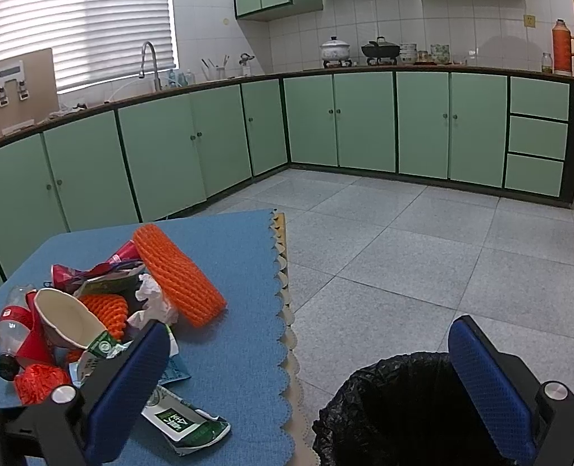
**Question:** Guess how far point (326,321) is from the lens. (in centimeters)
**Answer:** Somewhere near 111.1 centimeters.

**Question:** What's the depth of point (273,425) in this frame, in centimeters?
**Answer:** Looks like 25.0 centimeters.

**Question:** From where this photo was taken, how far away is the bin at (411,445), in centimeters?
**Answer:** Somewhere near 54.6 centimeters.

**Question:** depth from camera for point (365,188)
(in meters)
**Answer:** 2.200 meters.

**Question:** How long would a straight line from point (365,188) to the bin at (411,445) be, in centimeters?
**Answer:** About 181.9 centimeters.

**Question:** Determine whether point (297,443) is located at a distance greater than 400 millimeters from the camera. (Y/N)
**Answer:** N

